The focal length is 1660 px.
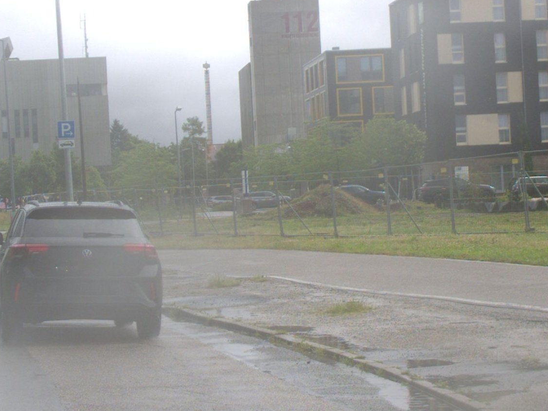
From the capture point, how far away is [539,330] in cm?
1729

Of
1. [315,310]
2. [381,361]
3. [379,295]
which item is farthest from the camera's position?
[379,295]

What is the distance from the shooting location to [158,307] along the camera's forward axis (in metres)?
17.5

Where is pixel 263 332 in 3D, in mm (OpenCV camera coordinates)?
(-120, 1460, 19167)

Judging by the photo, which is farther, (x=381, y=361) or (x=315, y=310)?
(x=315, y=310)

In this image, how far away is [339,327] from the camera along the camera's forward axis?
19.4m

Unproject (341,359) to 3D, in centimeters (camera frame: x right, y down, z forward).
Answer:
(65, 148, 1608)

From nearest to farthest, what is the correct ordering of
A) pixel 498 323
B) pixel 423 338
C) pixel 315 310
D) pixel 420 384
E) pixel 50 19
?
pixel 420 384 < pixel 423 338 < pixel 498 323 < pixel 315 310 < pixel 50 19

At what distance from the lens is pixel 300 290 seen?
2615 centimetres

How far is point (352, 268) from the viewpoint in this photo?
29582mm

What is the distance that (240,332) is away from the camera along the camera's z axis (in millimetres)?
20139

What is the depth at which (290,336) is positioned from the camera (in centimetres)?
1826

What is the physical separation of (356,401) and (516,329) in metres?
5.51

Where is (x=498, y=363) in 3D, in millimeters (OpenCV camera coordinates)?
(1976, 1382, 14728)

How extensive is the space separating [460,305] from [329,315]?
1.65 meters

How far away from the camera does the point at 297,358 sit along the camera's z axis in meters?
16.4

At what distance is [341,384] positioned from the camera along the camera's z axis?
13801mm

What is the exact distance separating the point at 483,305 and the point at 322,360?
381 centimetres

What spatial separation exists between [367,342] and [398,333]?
3.66ft

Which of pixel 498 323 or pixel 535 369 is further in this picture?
pixel 498 323

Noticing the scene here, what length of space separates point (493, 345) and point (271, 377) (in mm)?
2768

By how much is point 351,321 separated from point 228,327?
1.79 m
